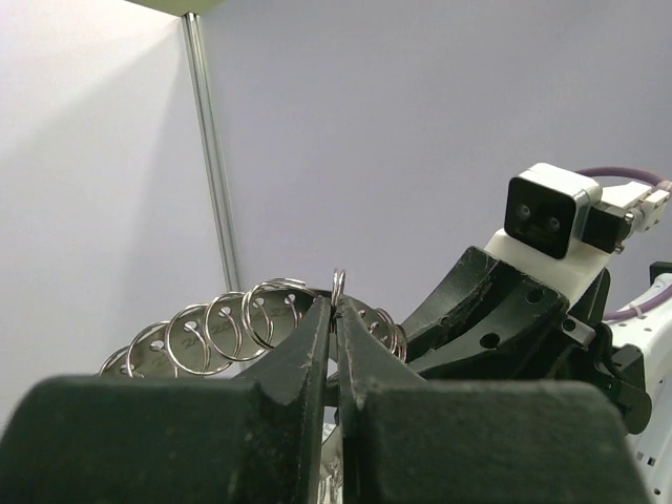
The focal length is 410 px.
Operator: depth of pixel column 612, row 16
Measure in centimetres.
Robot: 54.9
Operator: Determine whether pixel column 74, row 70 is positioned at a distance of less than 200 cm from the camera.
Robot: yes
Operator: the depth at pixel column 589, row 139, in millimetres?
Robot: 598
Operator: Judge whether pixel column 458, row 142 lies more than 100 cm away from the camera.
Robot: no
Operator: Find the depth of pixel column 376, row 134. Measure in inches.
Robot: 30.0
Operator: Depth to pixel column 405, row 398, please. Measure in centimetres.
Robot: 3.4
